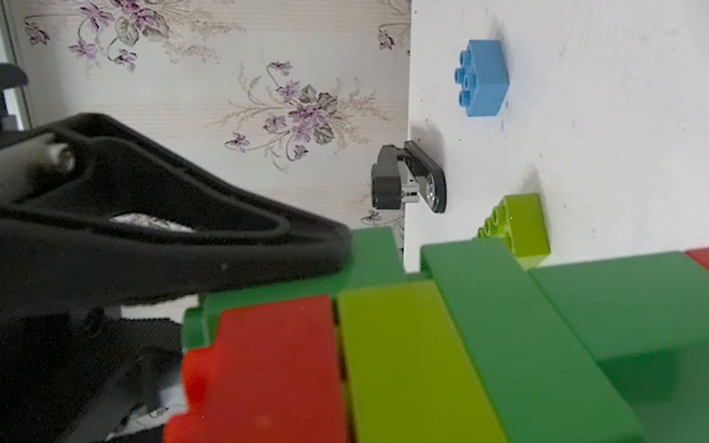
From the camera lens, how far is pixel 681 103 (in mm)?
169

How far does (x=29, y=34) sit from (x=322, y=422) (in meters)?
0.672

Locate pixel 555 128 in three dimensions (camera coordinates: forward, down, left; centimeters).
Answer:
(26.2, -4.0, -9.4)

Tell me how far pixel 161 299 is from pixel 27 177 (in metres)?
0.047

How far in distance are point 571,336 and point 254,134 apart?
0.646 meters

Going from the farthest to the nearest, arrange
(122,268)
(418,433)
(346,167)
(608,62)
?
(346,167), (608,62), (122,268), (418,433)

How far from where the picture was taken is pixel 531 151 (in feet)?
0.952

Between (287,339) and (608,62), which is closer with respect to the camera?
(287,339)

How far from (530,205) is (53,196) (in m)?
0.205

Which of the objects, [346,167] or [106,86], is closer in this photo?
[106,86]

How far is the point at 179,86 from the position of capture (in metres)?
0.689

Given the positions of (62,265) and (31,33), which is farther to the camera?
(31,33)

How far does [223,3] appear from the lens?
2.140 ft

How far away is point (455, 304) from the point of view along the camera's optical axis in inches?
4.42

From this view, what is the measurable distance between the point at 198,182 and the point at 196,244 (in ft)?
0.108

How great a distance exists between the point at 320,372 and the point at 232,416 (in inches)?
0.56

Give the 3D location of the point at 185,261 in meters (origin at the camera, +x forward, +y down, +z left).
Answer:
(0.127, 0.007, 0.031)

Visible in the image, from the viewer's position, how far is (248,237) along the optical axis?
133 mm

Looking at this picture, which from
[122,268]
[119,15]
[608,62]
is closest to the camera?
[122,268]

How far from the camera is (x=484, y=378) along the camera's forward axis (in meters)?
0.094

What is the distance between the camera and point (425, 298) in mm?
113

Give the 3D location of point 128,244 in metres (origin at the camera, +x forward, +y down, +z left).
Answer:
(0.126, 0.003, 0.041)

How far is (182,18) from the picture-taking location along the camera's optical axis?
656 mm
